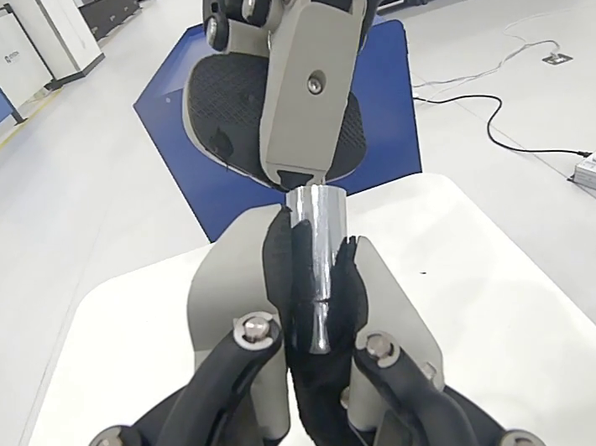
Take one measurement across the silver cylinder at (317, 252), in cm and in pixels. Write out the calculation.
Actual span: about 4.8 cm
Edges: (315, 184), (320, 353)
Apparent span = sqrt((320 - 315)^2 + (353 - 184)^2) = 169 px
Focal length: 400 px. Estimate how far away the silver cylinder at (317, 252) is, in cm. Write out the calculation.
Depth = focal length * actual span / apparent span = 400 * 4.8 / 169 = 11.4 cm
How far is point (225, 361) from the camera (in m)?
0.079
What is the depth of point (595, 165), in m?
1.383
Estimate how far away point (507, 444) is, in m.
0.074
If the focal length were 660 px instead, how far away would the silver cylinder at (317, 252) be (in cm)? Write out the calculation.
Depth = focal length * actual span / apparent span = 660 * 4.8 / 169 = 18.7 cm
